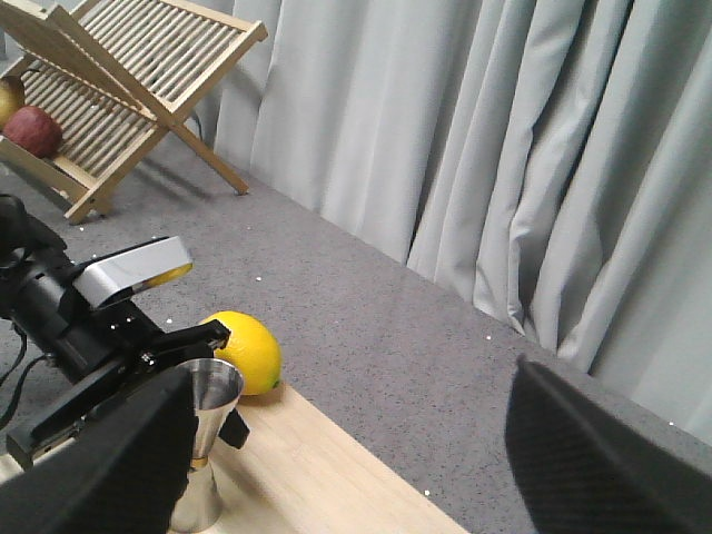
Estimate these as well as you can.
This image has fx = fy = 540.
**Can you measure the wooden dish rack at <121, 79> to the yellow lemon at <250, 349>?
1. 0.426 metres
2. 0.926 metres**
1

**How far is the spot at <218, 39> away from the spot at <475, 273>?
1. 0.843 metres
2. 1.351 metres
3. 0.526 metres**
3

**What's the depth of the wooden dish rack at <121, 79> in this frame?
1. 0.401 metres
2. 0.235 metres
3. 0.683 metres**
3

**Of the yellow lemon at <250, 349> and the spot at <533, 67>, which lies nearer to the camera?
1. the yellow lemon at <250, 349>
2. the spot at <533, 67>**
1

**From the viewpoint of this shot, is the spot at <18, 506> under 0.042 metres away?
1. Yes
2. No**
2

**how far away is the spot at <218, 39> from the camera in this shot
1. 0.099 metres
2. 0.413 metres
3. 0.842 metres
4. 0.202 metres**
3

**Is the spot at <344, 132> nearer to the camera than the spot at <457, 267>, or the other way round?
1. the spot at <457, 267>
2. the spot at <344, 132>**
1

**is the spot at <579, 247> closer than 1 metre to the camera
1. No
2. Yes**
2

